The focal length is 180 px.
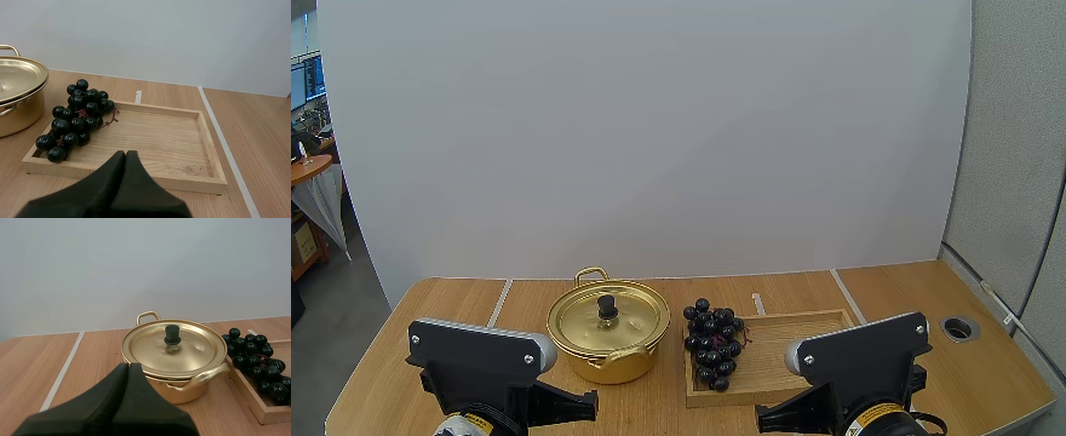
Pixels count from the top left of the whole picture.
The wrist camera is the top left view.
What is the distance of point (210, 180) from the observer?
0.226m

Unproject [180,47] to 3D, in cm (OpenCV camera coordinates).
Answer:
(7.9, -15.5, 42.8)

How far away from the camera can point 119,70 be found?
1.544 feet

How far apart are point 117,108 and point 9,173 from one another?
0.621 ft

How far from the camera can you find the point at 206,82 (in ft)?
1.573

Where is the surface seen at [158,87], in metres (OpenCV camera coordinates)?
(0.029, -0.060, 0.459)

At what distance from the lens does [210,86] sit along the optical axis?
1.592 ft

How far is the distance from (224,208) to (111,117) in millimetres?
224

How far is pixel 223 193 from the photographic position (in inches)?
9.35

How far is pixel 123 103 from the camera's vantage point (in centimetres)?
34.1

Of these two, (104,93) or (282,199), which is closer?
(282,199)

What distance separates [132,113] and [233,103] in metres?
0.259

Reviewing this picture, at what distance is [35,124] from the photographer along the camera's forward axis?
0.301m

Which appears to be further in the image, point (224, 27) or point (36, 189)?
point (224, 27)

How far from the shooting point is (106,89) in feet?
1.384

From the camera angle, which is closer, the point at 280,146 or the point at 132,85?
the point at 280,146

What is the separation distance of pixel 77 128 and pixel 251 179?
266 mm
